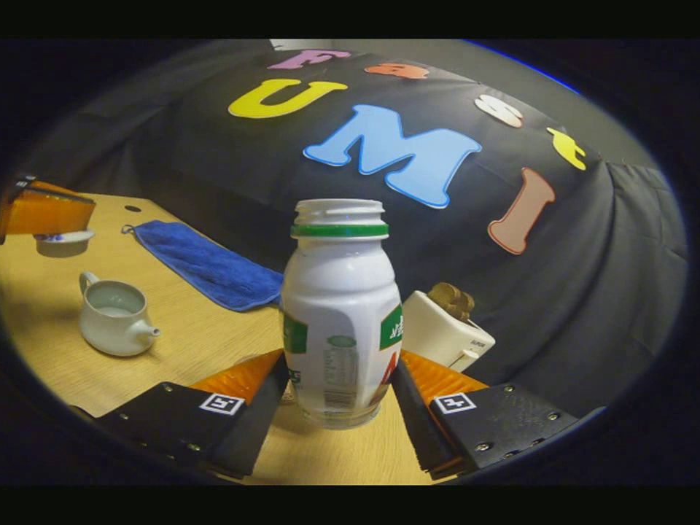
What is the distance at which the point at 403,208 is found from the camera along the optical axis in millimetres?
501

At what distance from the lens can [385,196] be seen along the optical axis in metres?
0.50

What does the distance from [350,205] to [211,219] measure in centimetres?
58.3

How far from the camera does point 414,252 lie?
1.705 ft

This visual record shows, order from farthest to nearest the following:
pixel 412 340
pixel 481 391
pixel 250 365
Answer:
1. pixel 412 340
2. pixel 250 365
3. pixel 481 391

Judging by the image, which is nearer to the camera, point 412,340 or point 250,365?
point 250,365

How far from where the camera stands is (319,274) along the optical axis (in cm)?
8.9

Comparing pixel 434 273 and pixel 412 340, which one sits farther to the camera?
pixel 434 273

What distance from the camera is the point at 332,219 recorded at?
0.296ft

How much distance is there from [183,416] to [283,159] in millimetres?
579

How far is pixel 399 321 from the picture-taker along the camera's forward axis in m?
0.11

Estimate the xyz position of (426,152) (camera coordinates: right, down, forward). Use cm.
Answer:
(20.6, -32.6, 46.8)

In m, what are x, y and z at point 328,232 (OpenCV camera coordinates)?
(-0.008, -0.014, 0.088)

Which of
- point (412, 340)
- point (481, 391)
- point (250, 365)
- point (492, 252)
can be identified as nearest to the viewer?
point (481, 391)

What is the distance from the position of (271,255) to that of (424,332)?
406 mm

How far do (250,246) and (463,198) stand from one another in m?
0.57

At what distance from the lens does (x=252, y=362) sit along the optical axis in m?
0.11

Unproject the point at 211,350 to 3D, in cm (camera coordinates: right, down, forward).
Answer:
(-15.4, 11.1, 19.3)

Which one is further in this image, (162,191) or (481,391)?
(162,191)

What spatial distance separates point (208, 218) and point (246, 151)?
241 millimetres

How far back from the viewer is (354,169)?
0.48 meters

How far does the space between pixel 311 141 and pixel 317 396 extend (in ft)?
1.86

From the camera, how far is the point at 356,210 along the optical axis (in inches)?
3.59
